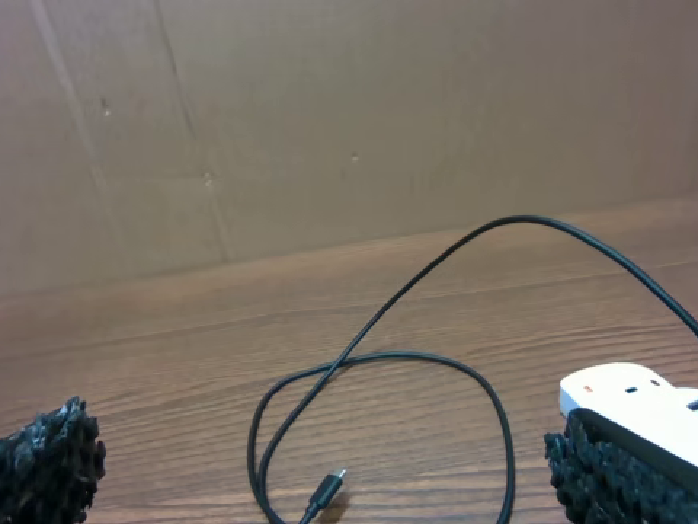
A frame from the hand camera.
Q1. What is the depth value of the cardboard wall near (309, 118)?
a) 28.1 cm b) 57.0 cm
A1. b) 57.0 cm

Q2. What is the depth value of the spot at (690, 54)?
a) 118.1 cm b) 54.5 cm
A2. b) 54.5 cm

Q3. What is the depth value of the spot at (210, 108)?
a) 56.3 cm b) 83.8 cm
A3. a) 56.3 cm

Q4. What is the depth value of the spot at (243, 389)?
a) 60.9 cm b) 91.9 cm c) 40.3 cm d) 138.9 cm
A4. c) 40.3 cm

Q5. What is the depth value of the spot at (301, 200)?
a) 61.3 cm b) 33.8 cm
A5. a) 61.3 cm

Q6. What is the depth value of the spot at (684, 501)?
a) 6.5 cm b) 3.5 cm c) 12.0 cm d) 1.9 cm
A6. a) 6.5 cm

